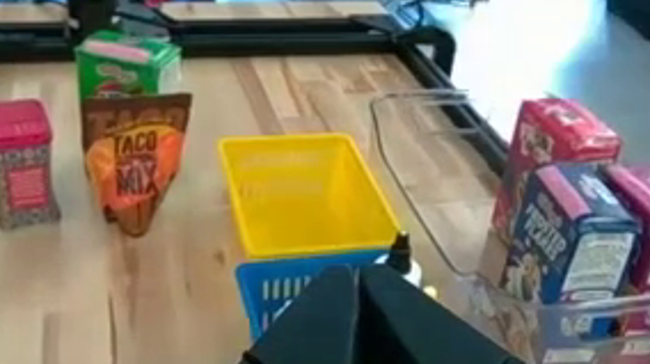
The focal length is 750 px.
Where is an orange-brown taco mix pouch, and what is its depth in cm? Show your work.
Pixel: (133, 127)
Edge pixels: (89, 168), (180, 163)
Size in pixels = √((180 − 89)² + (168 − 163)²) = 91 px
Actual size ≈ 6.8 cm
Distance from the camera = focal length × actual size / size in pixels = 750 × 6.8 / 91 = 56.0 cm
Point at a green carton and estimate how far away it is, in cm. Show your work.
Pixel: (129, 65)
Edge pixels: (79, 67), (179, 60)
Size in pixels = √((179 − 79)² + (67 − 60)²) = 100 px
Actual size ≈ 7.9 cm
Distance from the camera = focal length × actual size / size in pixels = 750 × 7.9 / 100 = 59.2 cm
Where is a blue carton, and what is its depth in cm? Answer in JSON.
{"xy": [575, 230], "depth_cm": 42.1}
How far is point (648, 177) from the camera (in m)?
0.47
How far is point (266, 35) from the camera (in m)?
0.91
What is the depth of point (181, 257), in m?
0.57
